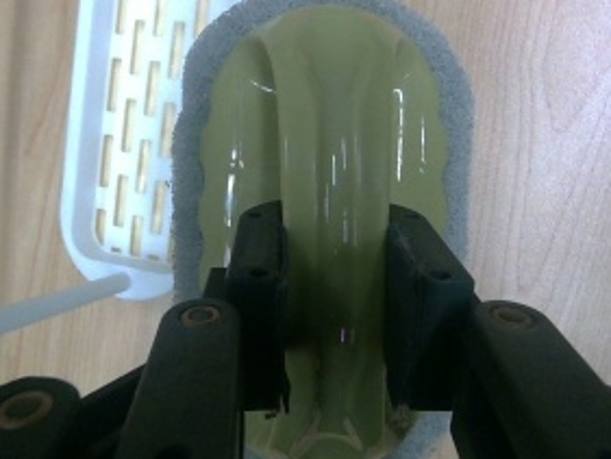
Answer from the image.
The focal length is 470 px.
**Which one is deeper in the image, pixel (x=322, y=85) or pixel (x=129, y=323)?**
Pixel (x=129, y=323).

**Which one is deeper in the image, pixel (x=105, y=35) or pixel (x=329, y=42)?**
Pixel (x=105, y=35).

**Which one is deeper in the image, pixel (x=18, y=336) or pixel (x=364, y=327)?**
Pixel (x=18, y=336).

